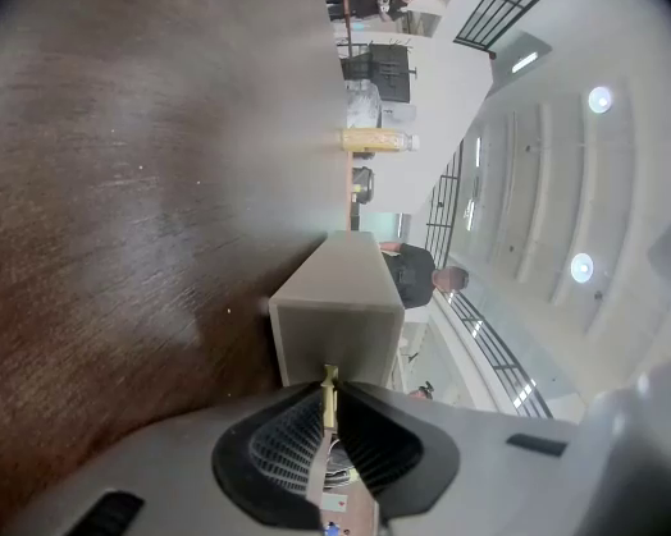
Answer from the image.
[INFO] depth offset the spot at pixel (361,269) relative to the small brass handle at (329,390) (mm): 40
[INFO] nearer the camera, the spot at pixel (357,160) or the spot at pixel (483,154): spot at pixel (357,160)
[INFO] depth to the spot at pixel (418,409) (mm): 66
